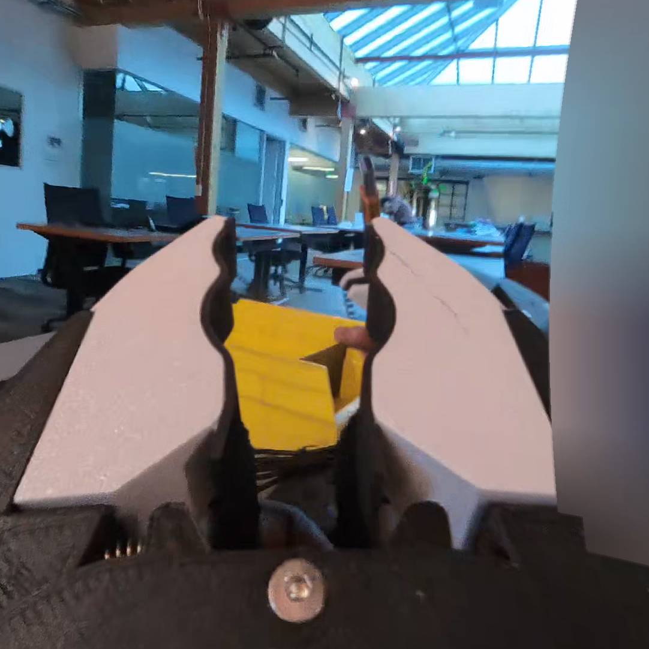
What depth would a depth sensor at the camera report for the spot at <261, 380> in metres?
0.465
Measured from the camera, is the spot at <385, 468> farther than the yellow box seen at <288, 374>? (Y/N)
N
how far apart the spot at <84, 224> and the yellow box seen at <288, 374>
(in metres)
2.905
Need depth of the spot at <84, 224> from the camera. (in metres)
2.871
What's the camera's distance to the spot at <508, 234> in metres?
3.075
